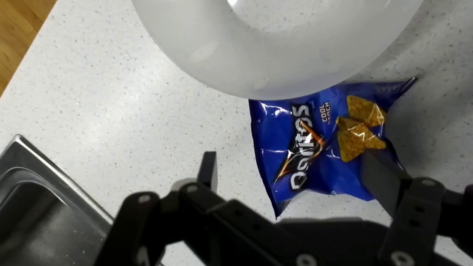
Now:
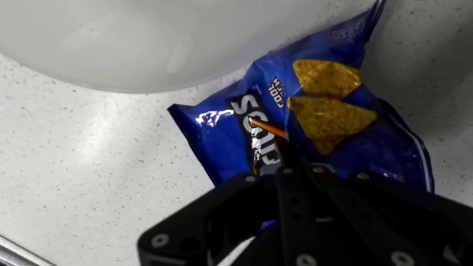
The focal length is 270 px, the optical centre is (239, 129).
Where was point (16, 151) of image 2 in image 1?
[109, 117]
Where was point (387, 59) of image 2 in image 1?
[393, 104]
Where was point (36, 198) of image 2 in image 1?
[111, 156]
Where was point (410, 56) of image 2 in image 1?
[409, 105]
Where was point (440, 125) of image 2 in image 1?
[423, 158]
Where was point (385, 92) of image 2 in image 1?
[388, 127]
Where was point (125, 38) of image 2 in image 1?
[228, 60]
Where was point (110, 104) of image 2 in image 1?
[190, 97]
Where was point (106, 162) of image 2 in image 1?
[174, 138]
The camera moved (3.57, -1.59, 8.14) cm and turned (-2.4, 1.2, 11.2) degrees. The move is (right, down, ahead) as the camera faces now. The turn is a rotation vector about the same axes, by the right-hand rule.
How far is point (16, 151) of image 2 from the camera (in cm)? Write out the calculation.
Same point in image 1: (109, 117)
Lens distortion: small
With the camera's turn undone = (109, 117) rotated by (2.4, -1.2, -11.2) degrees = (101, 132)
Parallax in x = 101 - 16 = 85 px
Pixels from centre = 101 - 239 = -138 px
Depth = (focal length * move right - pixels from centre * move ahead) / parallax = (270 * 3.57 - (-138) * 8.14) / 85 = (963.9 - (-1123.32)) / 85 = 2087.22 / 85 = 24.6 cm
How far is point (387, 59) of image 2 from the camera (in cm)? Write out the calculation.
Same point in image 1: (393, 104)
Lens distortion: small
With the camera's turn undone = (393, 104) rotated by (2.4, -1.2, -11.2) degrees = (378, 64)
Parallax in x = 378 - 387 = -9 px, too small to triangulate
Depth by eye ≈ 18.1 cm
